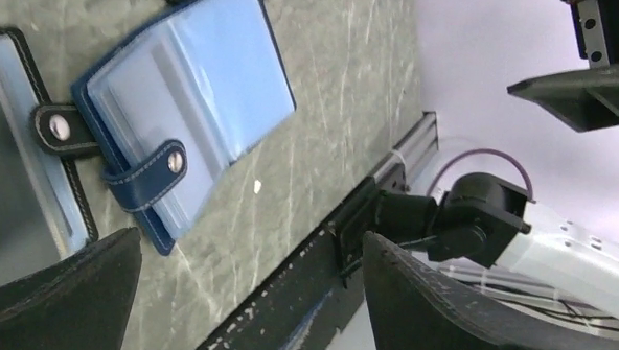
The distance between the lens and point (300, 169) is 38.9 cm.
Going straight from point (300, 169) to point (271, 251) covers 7.6 cm.
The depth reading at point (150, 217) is 22.7 cm.
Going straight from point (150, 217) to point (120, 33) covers 9.6 cm.
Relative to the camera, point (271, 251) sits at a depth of 35.6 cm.
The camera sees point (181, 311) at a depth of 27.1 cm.
